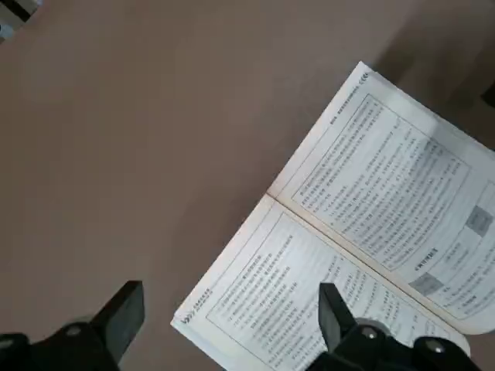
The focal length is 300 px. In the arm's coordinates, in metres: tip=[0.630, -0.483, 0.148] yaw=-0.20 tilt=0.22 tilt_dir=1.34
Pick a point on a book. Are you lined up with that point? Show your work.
Book: pixel (379, 209)
Going straight down, the gripper lands at: (240, 259)
Error right in the picture: about 0.132 m
Error up in the picture: about 0.044 m
Picture right, in the arm's axes = (cos(yaw), sin(yaw)) = (cos(-0.20), sin(-0.20)) = (0.980, -0.199)
Picture up, in the arm's axes = (-sin(yaw), cos(yaw)) = (0.199, 0.980)
Move = error right * picture right + error up * picture up = 0.132 * (0.980, -0.199) + 0.044 * (0.199, 0.980) = (0.138, 0.017) m
Target = tip + move = (0.630, -0.483) + (0.138, 0.017) = (0.768, -0.466) m
Distance to move = sqrt(0.138^2 + 0.017^2) = 0.139 m
Lined up (within 0.02 m)? 0.139 >= 0.02, so no
